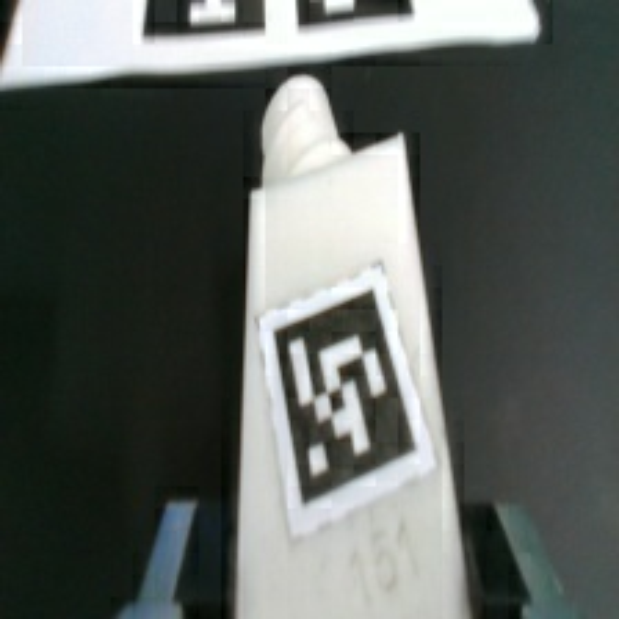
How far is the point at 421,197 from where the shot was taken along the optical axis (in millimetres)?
143

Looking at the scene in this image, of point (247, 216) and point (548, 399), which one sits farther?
point (247, 216)

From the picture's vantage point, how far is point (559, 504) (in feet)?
0.357

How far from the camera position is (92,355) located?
122 mm

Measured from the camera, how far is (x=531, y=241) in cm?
13.7

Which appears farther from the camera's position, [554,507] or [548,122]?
[548,122]

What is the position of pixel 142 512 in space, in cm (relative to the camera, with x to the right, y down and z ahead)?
(-4.2, 2.9, 10.8)

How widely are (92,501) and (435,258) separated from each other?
10.2 cm

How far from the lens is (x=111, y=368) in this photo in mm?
121

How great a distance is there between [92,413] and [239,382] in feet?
0.127

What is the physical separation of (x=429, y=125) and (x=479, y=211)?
26 millimetres

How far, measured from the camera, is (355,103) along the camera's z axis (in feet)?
0.520

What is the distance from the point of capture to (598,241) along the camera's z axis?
13.8cm

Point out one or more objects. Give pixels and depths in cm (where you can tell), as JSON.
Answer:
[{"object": "black-and-white square tag", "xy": [346, 402]}, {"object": "white plastic rectangular leg block", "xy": [332, 332]}, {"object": "thin flat white marker board", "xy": [277, 29], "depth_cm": 17.3}]

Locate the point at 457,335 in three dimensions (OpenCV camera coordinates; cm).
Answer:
(4.1, 0.5, 12.5)

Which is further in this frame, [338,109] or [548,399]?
[338,109]

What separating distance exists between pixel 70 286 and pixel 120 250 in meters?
0.015

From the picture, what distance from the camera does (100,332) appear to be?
0.125 m
